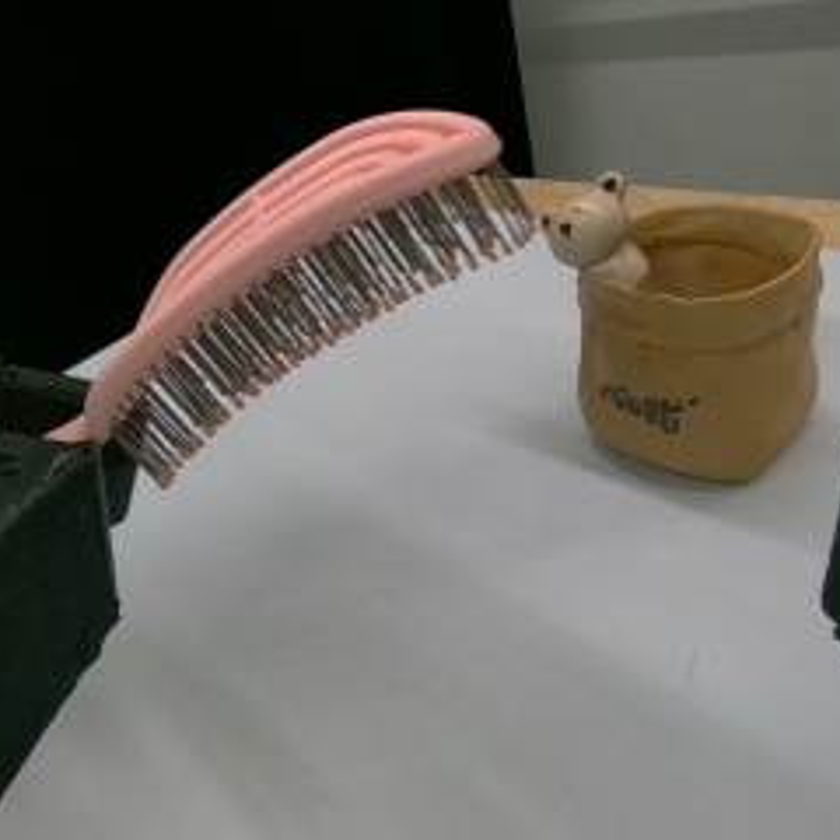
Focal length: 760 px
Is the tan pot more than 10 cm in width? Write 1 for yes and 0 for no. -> 0
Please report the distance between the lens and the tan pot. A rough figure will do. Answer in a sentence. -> The tan pot has a depth from the camera of 24 cm.
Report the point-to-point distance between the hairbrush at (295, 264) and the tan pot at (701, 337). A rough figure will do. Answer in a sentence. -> The direct distance between the hairbrush and the tan pot works out to 13 cm.
